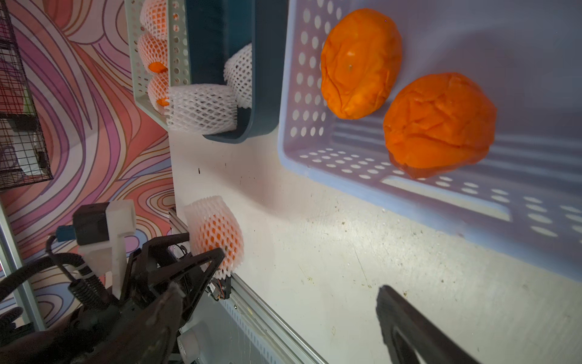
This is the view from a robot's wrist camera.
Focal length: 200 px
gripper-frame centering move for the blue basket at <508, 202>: Right: 14.0 centimeters / up: 2.0 centimeters.
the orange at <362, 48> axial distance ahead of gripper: 12.4 centimeters.
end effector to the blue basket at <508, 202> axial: 4.6 centimeters.
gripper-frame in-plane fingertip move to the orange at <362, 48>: Right: 6.2 centimeters / up: 10.4 centimeters.
